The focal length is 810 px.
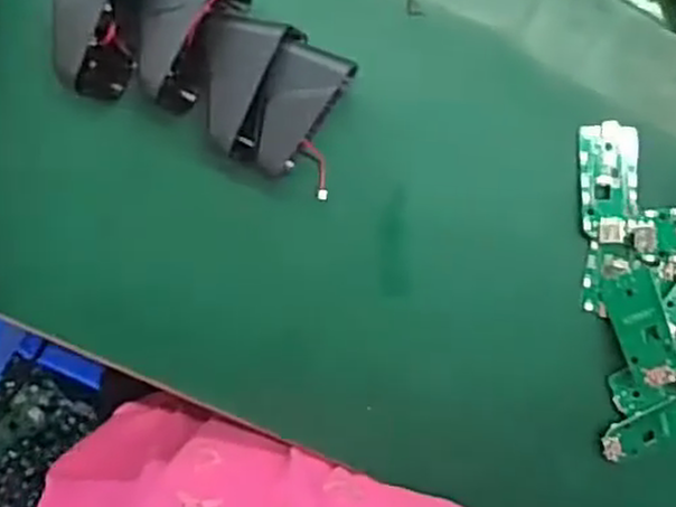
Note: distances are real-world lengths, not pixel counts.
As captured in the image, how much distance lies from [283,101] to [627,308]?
213 millimetres

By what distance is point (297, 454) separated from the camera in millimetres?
454

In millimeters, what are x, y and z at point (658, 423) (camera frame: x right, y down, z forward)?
(185, 99, 445)

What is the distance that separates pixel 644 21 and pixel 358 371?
0.247 metres

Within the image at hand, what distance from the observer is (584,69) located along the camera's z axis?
0.422 meters

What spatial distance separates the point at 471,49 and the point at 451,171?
0.065 meters

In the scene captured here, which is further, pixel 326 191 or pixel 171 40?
pixel 326 191

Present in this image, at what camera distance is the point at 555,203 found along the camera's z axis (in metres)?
0.429

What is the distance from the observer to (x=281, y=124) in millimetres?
393

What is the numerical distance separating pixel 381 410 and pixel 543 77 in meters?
0.203

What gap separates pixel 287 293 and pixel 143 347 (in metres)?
0.078

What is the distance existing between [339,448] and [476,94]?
20.8 cm

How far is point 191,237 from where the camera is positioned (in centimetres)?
43.5

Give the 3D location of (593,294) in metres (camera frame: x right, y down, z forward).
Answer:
(0.143, 0.023, 0.438)

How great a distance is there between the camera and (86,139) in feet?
1.411

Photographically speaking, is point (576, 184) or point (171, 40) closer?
point (171, 40)

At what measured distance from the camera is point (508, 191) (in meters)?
0.430

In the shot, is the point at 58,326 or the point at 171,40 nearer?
the point at 171,40

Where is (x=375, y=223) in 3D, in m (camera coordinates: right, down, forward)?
(0.021, -0.016, 0.437)

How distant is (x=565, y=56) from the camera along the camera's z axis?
421 mm

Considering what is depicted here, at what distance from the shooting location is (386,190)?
433 millimetres
